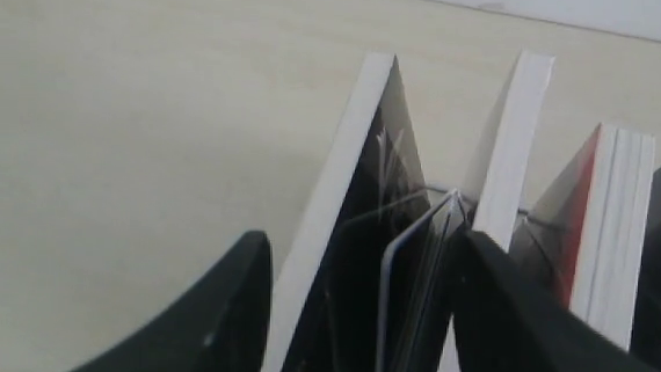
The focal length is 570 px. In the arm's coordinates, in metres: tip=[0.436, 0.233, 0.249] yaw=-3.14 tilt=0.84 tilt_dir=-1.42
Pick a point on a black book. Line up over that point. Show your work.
Black book: pixel (348, 306)
Where the gripper would land: (423, 363)
Gap right in the picture ≈ -0.019 m
Gap up in the picture ≈ 0.007 m
Picture right, in the arm's axes = (cos(yaw), sin(yaw)) = (cos(-3.14), sin(-3.14)) = (-1.000, -0.002)
Picture up, in the arm's axes = (-sin(yaw), cos(yaw)) = (0.002, -1.000)
Move = gap right * picture right + gap up * picture up = -0.019 * (-1.000, -0.002) + 0.007 * (0.002, -1.000) = (0.019, -0.007) m
Target = tip + move = (0.436, 0.233) + (0.019, -0.007) = (0.455, 0.226) m
Distance to move = sqrt(0.019^2 + (-0.007)^2) = 0.02025 m
Lined up to begin with (within 0.02 m)? 0.02025 >= 0.02, so no
